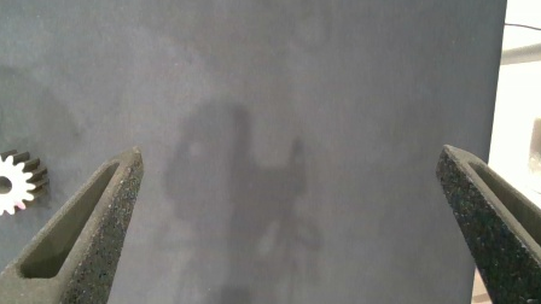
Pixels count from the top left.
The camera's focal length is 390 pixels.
Find the distance between the larger gear seen at (5, 183) and the surface at (419, 249).
392 mm.
Which is farther away in this picture, the larger gear seen at (5, 183) or the surface at (106, 247)?
The larger gear seen at (5, 183).
I need to know which is nearer the camera, the surface at (419, 249) or the surface at (109, 197).
The surface at (109, 197).
